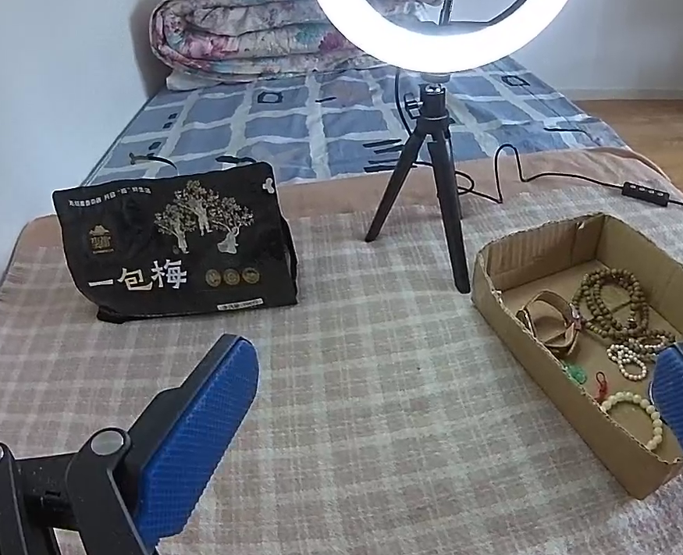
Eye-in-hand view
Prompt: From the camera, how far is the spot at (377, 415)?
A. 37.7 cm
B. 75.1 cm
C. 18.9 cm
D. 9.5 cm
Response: A.

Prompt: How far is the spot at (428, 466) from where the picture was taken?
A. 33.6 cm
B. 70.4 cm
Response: A.

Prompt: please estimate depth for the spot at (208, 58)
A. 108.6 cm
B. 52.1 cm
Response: A.

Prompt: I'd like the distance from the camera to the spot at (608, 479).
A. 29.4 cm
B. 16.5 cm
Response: A.

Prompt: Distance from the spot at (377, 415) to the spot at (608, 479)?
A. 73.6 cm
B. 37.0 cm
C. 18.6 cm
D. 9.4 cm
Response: C.

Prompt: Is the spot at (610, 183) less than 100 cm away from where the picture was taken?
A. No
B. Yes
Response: B.

